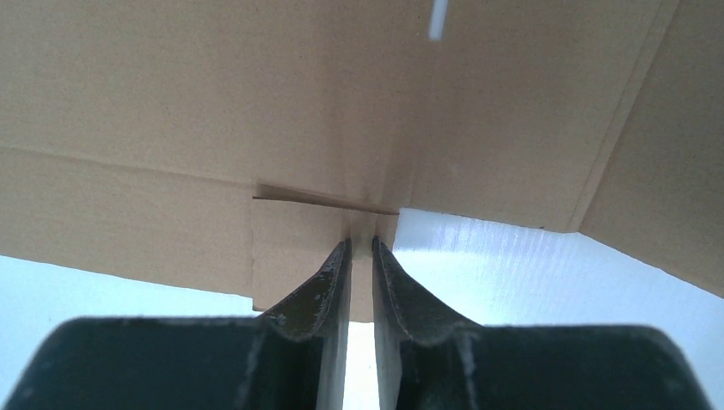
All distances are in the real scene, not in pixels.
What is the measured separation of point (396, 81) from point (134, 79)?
0.092 meters

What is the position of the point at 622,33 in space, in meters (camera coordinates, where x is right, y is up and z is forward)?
(0.079, 0.052, 0.109)

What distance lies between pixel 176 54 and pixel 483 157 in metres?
0.111

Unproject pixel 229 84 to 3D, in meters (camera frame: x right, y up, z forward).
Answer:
(-0.046, 0.041, 0.126)

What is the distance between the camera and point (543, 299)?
157 millimetres

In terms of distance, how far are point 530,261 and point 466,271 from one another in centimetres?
2.6

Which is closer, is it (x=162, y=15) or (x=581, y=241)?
(x=162, y=15)

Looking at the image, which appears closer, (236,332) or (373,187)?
(236,332)

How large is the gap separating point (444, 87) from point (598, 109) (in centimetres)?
5.1

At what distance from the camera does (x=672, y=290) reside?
150mm

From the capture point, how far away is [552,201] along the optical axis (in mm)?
134

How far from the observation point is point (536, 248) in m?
0.146

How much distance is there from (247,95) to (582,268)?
0.148 m

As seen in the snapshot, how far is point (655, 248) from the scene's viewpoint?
133mm

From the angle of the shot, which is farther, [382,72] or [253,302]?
[253,302]

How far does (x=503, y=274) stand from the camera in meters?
0.153

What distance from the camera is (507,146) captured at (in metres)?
0.126

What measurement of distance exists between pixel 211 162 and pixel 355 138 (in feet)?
0.184

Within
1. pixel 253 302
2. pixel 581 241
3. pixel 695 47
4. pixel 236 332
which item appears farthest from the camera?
pixel 253 302

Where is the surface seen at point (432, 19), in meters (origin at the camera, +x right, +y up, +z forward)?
(0.022, 0.057, 0.112)

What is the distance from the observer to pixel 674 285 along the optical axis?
0.149 metres

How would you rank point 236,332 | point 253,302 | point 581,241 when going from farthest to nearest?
point 253,302
point 581,241
point 236,332

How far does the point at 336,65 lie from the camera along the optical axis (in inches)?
4.72
